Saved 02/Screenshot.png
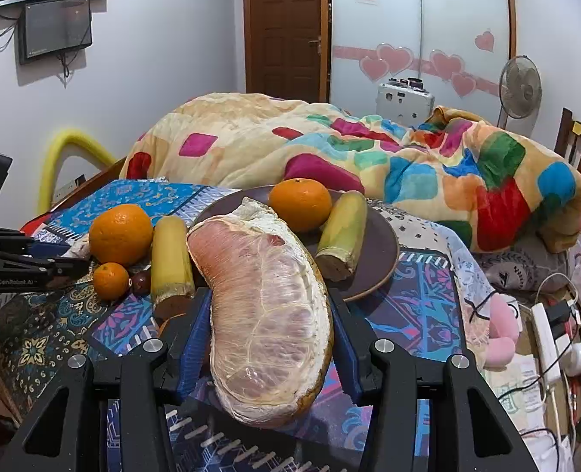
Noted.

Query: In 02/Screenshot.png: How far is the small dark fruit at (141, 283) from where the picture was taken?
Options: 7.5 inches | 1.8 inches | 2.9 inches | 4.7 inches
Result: 7.5 inches
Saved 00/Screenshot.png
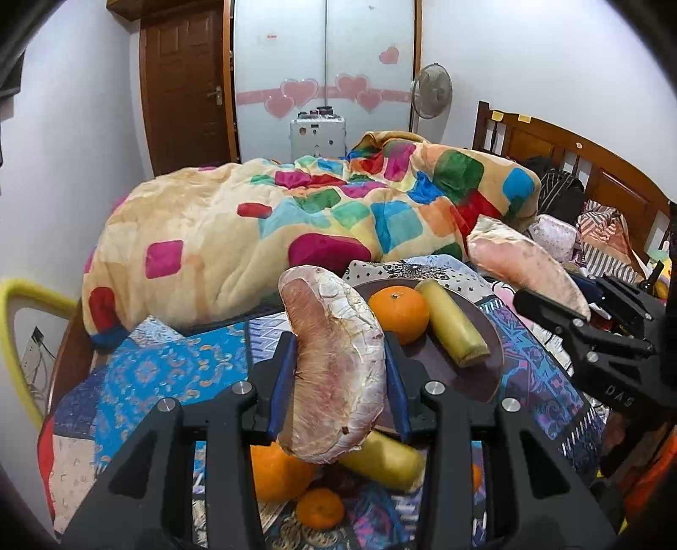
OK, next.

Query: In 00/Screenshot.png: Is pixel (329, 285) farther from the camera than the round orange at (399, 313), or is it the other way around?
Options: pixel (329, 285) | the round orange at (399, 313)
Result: the round orange at (399, 313)
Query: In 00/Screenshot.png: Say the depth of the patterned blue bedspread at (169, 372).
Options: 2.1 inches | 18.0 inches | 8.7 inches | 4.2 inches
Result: 8.7 inches
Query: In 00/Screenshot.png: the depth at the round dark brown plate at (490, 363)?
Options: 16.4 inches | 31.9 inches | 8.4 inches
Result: 8.4 inches
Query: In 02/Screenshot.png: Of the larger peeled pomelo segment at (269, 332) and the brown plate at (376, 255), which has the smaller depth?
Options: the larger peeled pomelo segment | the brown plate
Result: the larger peeled pomelo segment
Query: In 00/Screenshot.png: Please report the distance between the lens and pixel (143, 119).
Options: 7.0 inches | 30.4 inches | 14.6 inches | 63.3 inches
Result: 63.3 inches
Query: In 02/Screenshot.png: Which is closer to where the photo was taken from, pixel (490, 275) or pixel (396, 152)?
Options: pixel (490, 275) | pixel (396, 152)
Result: pixel (490, 275)
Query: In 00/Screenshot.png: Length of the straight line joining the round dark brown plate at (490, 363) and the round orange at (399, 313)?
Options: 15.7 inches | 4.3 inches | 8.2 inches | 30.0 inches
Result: 4.3 inches
